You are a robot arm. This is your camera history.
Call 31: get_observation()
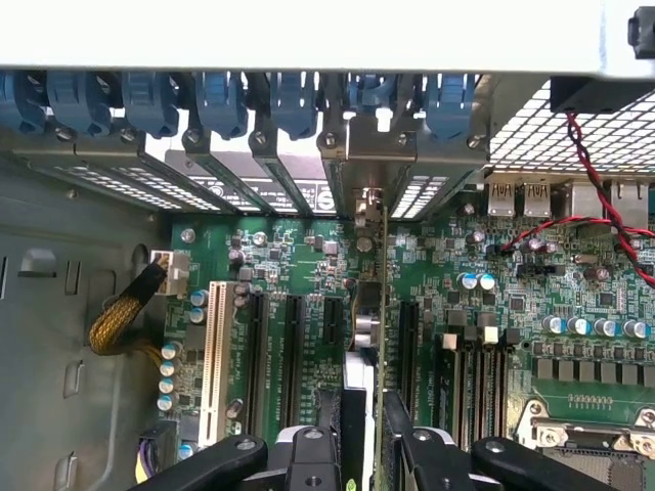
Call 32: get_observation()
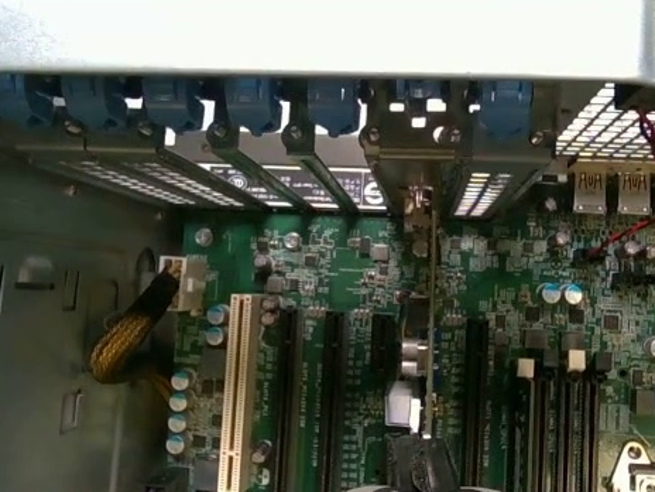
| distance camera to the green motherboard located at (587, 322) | 23.1 centimeters |
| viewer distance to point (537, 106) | 13.5 centimeters |
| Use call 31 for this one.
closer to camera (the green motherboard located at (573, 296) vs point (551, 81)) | Point (551, 81) |
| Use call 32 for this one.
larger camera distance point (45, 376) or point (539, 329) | Point (539, 329) |
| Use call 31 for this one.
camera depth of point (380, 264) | 21.7 centimeters |
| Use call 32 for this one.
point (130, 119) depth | 15.1 centimeters |
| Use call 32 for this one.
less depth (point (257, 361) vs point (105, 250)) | Point (105, 250) |
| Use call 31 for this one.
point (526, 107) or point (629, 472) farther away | Point (629, 472) |
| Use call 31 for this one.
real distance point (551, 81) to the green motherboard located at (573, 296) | 15.7 centimeters |
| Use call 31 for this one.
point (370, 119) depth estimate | 11.5 centimeters |
